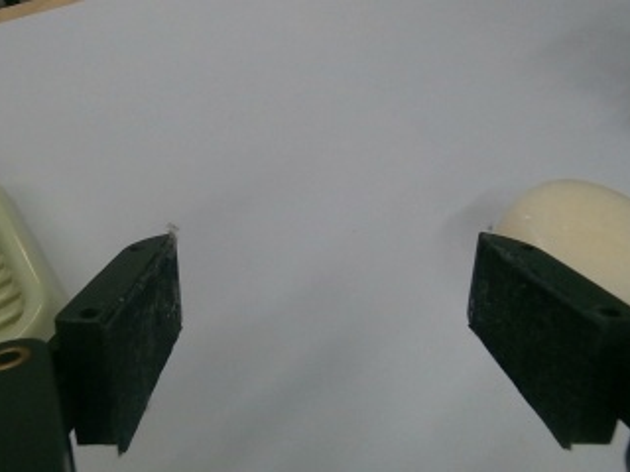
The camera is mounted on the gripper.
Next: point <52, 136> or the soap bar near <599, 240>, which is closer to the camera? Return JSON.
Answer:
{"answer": "soap bar near <599, 240>"}
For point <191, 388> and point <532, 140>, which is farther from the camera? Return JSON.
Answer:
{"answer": "point <532, 140>"}
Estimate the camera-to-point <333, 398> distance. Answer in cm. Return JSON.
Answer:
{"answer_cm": 16.3}
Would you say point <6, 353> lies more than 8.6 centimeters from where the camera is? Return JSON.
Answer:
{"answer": false}
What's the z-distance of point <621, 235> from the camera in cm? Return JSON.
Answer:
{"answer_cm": 17.9}
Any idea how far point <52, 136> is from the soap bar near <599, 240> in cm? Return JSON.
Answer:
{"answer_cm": 27.8}
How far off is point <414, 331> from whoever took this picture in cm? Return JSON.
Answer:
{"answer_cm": 18.3}
